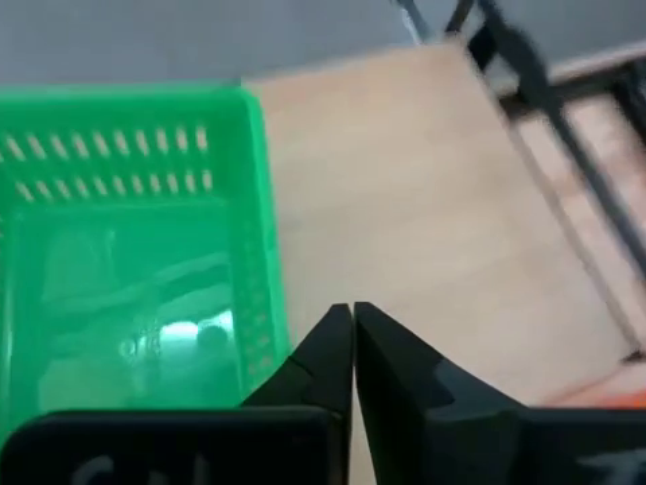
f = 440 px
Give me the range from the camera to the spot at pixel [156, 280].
19.4 centimetres

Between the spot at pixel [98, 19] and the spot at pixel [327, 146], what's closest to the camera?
The spot at pixel [327, 146]

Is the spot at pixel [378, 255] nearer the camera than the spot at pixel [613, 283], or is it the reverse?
The spot at pixel [378, 255]

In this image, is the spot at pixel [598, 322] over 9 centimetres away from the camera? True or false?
True

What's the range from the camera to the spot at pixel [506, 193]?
22.6 centimetres

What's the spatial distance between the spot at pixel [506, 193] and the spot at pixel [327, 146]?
9.5 centimetres

